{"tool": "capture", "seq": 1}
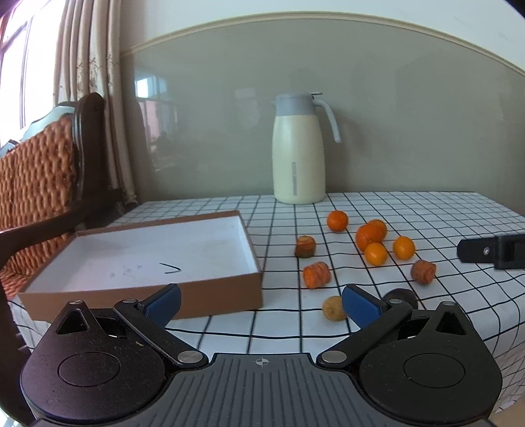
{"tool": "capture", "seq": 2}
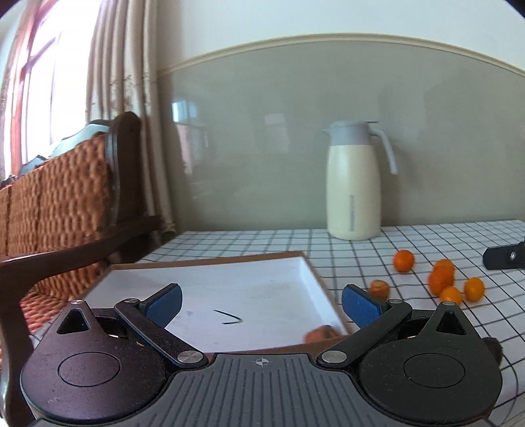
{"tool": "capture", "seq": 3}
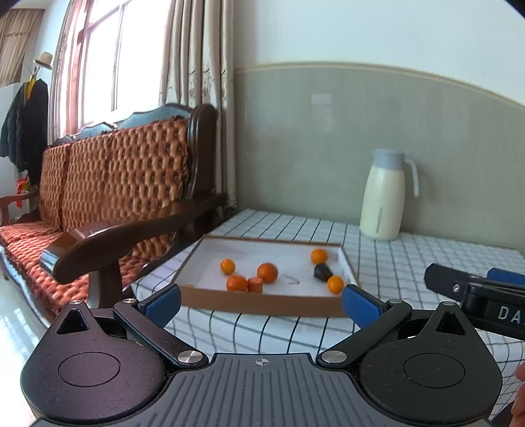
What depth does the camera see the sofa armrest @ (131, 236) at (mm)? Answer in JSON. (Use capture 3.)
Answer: {"estimate_mm": 493}
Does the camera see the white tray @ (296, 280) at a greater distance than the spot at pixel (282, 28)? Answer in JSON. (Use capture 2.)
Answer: {"estimate": false}
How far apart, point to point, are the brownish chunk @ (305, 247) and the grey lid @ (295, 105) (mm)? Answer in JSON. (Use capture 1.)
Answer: {"estimate_mm": 352}
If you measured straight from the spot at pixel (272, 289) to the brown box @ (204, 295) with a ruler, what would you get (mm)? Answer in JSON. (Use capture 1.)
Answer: {"estimate_mm": 87}
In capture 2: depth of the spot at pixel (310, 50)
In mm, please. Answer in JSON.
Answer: {"estimate_mm": 558}
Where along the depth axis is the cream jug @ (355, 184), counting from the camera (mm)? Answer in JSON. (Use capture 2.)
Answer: {"estimate_mm": 499}
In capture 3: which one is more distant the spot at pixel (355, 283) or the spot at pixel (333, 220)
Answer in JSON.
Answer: {"estimate": "spot at pixel (333, 220)"}
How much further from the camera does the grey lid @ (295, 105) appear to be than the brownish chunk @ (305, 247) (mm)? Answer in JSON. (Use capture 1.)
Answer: {"estimate_mm": 168}
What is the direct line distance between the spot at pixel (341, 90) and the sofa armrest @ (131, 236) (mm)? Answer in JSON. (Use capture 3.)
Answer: {"estimate_mm": 773}
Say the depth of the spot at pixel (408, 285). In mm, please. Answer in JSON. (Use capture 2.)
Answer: {"estimate_mm": 321}
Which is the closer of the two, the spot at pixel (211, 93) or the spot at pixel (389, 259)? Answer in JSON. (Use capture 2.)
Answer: {"estimate": "spot at pixel (389, 259)"}
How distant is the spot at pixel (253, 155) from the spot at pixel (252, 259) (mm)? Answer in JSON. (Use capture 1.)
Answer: {"estimate_mm": 476}
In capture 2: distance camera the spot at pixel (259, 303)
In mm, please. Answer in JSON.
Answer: {"estimate_mm": 324}
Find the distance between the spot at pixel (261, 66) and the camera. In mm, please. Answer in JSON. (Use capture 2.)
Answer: {"estimate_mm": 600}
